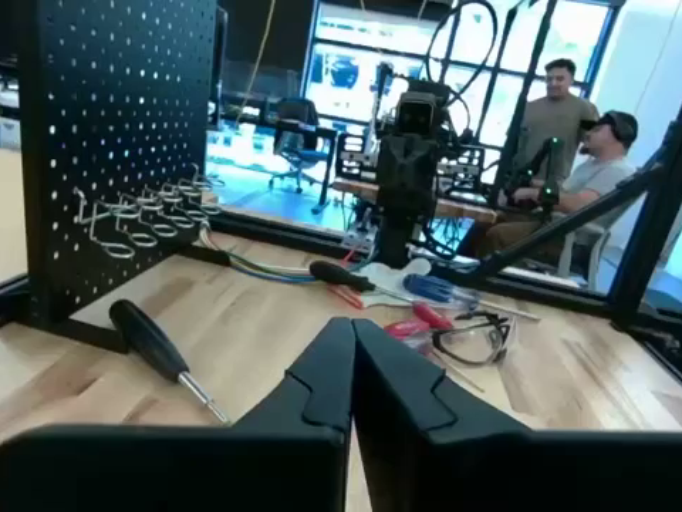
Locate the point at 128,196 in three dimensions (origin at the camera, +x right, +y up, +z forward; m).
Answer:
(-0.213, 0.059, 0.445)

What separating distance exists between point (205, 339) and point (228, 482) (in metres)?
0.38

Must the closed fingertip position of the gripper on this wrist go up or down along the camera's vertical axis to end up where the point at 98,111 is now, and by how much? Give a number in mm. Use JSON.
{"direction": "up", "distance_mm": 144}

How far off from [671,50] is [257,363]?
3726 millimetres

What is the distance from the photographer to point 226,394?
1.108 ft

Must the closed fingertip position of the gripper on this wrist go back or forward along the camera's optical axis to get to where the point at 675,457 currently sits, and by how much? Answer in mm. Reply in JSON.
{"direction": "back", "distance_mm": 73}

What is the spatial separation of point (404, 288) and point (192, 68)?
1.199 feet

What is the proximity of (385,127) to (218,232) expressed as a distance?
0.27 m

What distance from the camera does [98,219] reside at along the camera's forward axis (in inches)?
16.06

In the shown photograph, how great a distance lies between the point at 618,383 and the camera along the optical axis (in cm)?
46.4

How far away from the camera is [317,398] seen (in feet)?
0.22

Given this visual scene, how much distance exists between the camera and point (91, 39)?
1.164 feet

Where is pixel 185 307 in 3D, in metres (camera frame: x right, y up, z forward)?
(-0.153, -0.051, 0.440)

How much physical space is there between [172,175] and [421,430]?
1.702ft

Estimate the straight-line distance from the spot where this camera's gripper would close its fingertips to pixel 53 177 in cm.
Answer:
33.8

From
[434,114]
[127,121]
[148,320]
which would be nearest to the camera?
[148,320]

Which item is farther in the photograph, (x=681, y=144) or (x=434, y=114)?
(x=681, y=144)

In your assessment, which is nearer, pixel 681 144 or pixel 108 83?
pixel 108 83

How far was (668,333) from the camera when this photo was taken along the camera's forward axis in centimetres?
66.4

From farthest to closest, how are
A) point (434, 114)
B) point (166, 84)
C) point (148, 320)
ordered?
1. point (434, 114)
2. point (166, 84)
3. point (148, 320)

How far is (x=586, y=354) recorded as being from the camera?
0.51 metres

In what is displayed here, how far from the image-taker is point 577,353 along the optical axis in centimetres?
51.0

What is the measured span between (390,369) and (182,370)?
30.2 cm

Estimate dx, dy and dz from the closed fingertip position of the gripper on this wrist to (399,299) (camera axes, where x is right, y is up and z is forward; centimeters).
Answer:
(6.6, -3.1, 44.0)

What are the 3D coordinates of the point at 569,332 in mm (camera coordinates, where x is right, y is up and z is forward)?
(266, -89, 555)

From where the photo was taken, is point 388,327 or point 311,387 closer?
point 311,387

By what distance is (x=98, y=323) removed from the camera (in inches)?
15.26
